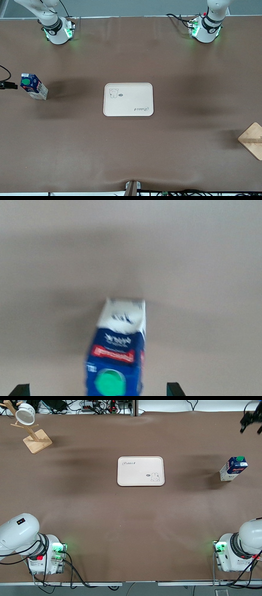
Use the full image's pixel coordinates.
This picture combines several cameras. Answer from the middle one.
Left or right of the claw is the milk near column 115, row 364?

Right.

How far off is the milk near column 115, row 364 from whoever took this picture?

Approximately 28.7 centimeters.

